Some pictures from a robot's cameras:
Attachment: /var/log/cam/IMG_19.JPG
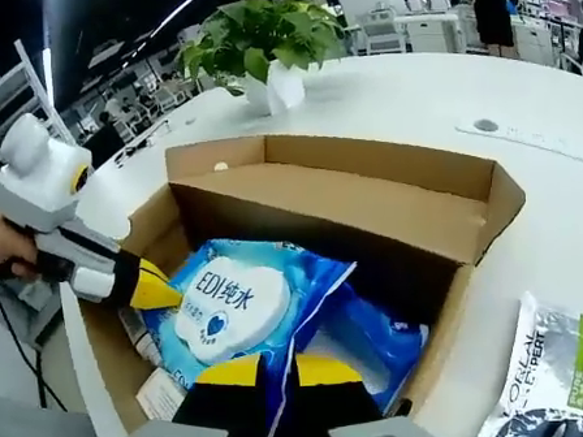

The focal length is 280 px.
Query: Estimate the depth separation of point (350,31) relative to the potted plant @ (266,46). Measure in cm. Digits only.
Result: 240.7
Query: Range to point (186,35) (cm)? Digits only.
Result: 513.3
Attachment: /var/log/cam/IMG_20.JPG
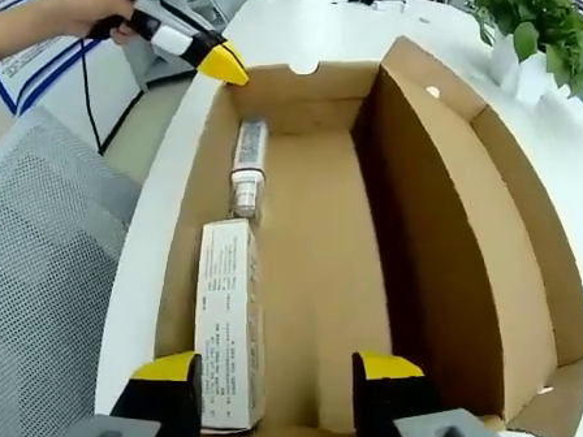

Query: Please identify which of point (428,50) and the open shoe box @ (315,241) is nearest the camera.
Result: open shoe box @ (315,241)
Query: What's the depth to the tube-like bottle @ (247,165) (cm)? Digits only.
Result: 23.5
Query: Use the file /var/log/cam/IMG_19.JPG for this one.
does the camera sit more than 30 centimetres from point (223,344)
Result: nope
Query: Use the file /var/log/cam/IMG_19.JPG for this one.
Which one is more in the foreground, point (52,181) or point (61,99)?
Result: point (52,181)
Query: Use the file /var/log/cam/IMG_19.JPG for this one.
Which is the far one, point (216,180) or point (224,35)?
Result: point (224,35)
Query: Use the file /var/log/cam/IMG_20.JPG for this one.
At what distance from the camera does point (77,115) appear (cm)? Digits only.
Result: 128.8
